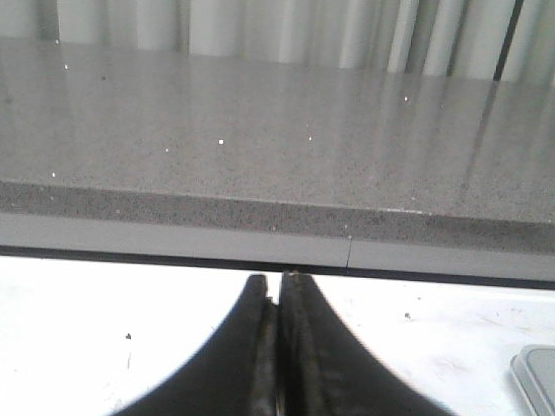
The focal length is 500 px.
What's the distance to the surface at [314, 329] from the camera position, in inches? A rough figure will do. That's 4 inches.
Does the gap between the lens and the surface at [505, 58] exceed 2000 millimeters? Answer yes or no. no
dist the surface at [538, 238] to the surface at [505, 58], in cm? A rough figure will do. Best guess: 68 centimeters.
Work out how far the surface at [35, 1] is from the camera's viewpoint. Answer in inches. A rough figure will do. Looks like 42 inches.
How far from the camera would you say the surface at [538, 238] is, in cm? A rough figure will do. Maybe 55 centimeters.
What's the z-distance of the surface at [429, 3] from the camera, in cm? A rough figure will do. 104 centimeters, roughly.
